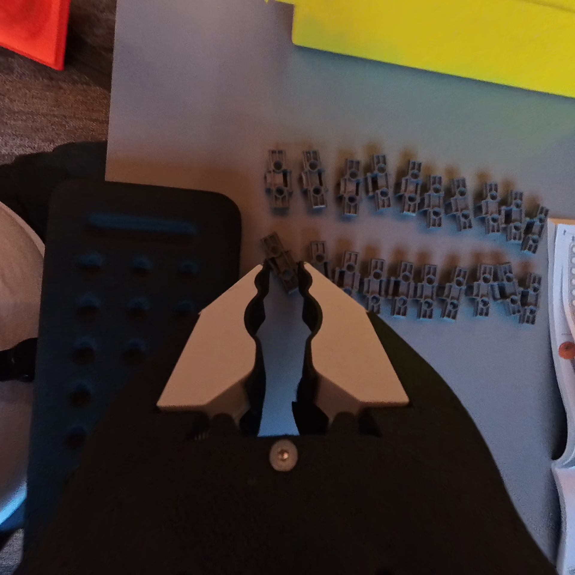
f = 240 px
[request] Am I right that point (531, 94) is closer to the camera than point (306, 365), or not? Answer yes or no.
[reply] no
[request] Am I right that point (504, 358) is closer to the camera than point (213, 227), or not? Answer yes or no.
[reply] no
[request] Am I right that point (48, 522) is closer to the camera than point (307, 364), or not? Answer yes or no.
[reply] no
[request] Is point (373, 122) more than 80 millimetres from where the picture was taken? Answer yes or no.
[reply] yes
